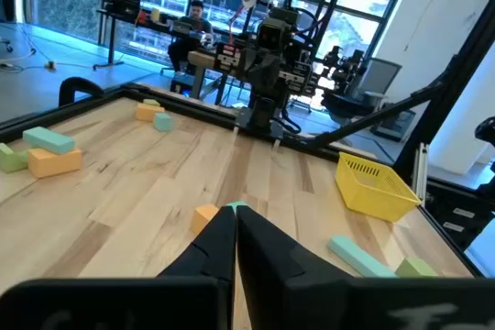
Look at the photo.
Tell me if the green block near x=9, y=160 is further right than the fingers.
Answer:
No
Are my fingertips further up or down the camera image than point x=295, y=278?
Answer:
Up
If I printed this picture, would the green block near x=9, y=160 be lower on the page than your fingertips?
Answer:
No
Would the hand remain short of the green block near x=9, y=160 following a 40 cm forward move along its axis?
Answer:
No
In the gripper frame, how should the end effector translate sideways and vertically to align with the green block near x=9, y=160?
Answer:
Left 26.4 cm; down 6.4 cm
